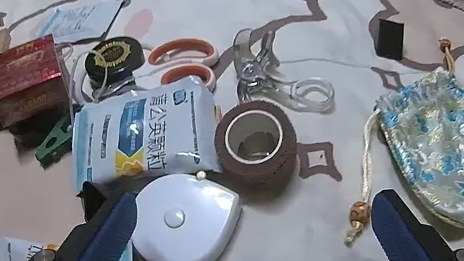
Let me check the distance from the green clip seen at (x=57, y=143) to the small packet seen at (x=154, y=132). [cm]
About 7.3 cm.
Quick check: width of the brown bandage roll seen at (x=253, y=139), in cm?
Something like 4.2 cm.
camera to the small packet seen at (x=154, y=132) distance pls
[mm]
That's 173 mm.
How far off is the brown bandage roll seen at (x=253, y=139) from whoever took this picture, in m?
I'd estimate 0.157 m.
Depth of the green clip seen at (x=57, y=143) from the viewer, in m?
It's about 0.174 m away.
